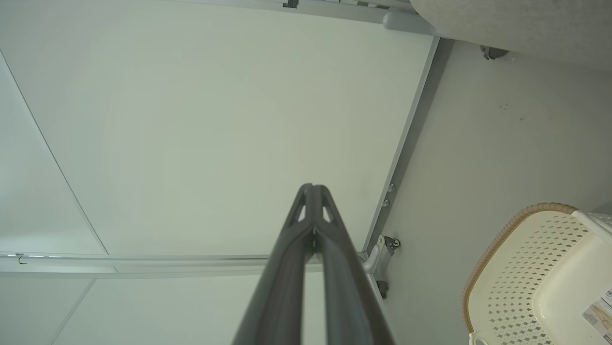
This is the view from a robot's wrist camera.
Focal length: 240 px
<question>depth from camera for the surface at (339, 139)
(Unit: centimetres) Answer in a sentence.</question>
<answer>The surface at (339, 139) has a depth from the camera of 81.0 cm.</answer>
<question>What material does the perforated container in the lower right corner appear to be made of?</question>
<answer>Plastic</answer>
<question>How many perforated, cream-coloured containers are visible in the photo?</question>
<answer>One</answer>
<question>What's the camera depth reading for the basket located at (538, 269) (centimetres)? Answer in a sentence.</question>
<answer>The estimated depth of the basket located at (538, 269) from the camera is 39.5 cm.</answer>
<question>Find out if the surface at (378, 103) is farther than 30 cm from the camera
(Y/N)</question>
<answer>Y</answer>
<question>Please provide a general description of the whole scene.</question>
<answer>The view appears to be turned on its side, with large pale panels in metal frames filling much of the left and centre. A dark grey gripper extends upward from the bottom edge of the photo. A cream perforated basket with a tan rim sits in the lower right, against a plain grey surface.</answer>
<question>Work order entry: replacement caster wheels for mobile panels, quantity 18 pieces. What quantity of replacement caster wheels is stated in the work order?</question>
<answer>18 pieces</answer>
